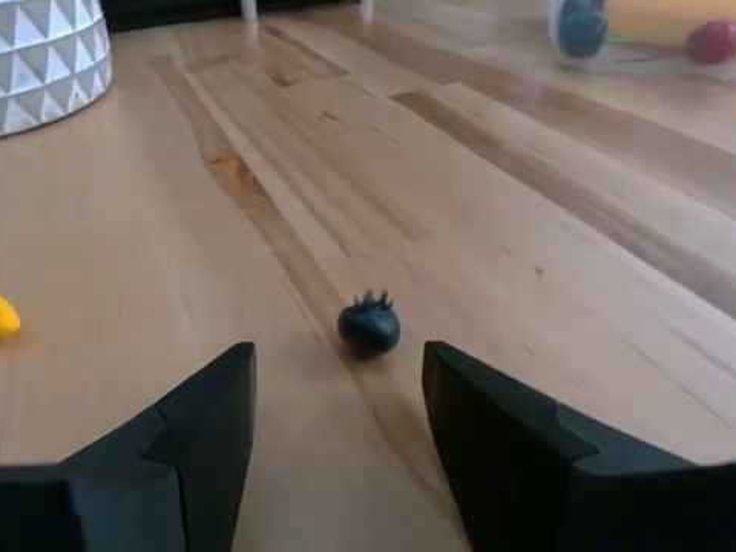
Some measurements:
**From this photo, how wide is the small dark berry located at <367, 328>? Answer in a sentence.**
Side to side, the width of the small dark berry located at <367, 328> is about 1.4 centimetres.

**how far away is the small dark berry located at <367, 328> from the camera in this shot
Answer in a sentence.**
The small dark berry located at <367, 328> appears at a camera distance of 11.4 centimetres.

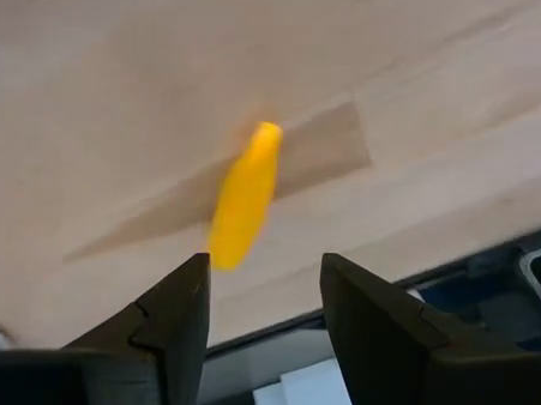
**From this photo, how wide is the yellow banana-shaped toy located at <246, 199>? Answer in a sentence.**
Side to side, the width of the yellow banana-shaped toy located at <246, 199> is about 1.7 centimetres.

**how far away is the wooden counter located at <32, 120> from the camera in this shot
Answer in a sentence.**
The wooden counter located at <32, 120> appears at a camera distance of 10.4 centimetres.

